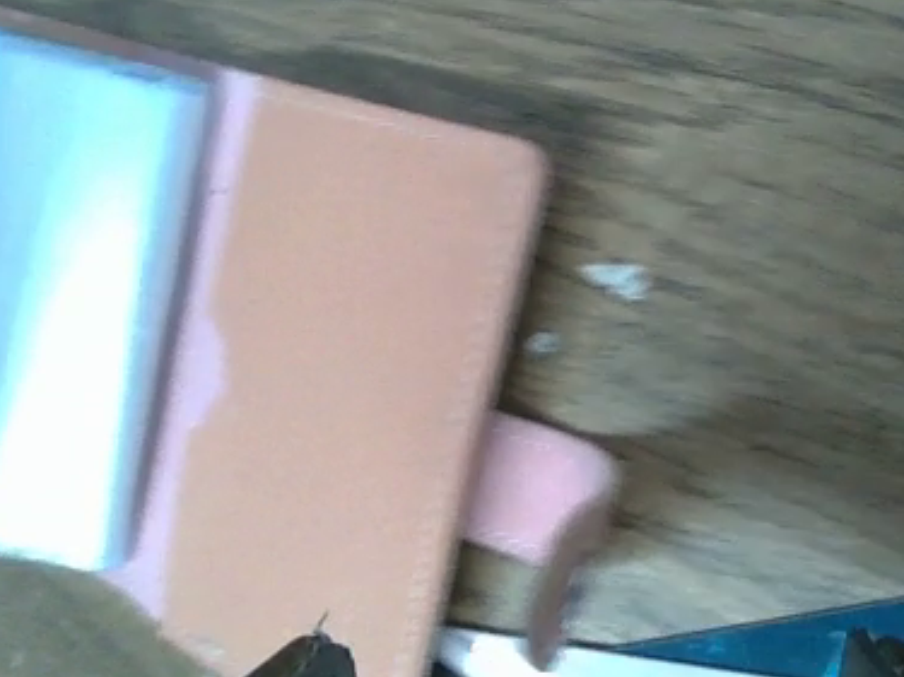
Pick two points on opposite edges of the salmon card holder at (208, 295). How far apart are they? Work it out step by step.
Actual size ≈ 10.3 cm
Opposite edges: (181, 643), (321, 92)
Size in the image = √((321 - 181)² + (643 - 92)²) = 569 px
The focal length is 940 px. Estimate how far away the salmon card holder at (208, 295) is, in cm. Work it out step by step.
Distance = focal length · actual size / size in the image = 940 · 10.3 / 569 = 17.0 cm
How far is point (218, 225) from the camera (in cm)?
16.5
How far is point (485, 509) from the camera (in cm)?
15.3
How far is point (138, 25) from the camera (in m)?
0.186
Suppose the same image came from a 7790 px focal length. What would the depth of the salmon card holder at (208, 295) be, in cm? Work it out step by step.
Distance = focal length · actual size / size in the image = 7790 · 10.3 / 569 = 141.0 cm
